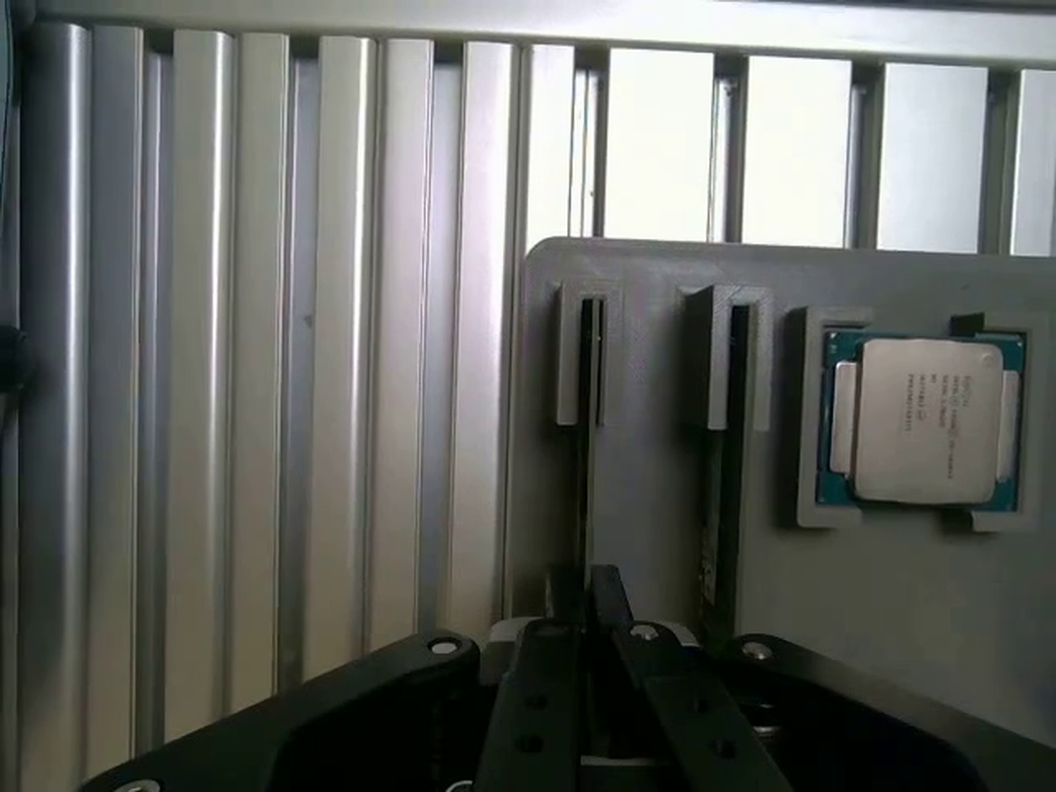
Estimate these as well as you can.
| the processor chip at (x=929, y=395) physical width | 4 cm |
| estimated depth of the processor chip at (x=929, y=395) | 16 cm |
